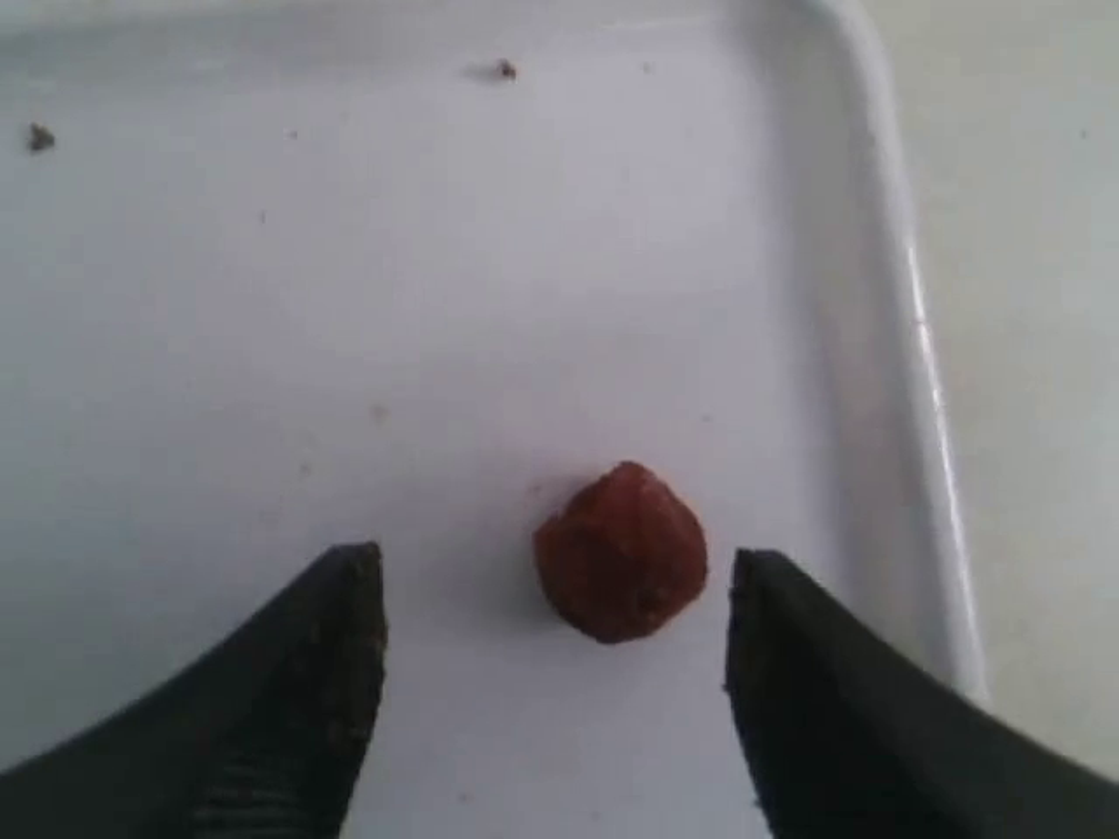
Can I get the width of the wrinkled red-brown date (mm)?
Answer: 29
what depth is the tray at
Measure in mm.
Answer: 165
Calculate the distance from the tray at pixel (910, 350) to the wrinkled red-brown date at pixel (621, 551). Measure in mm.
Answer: 72
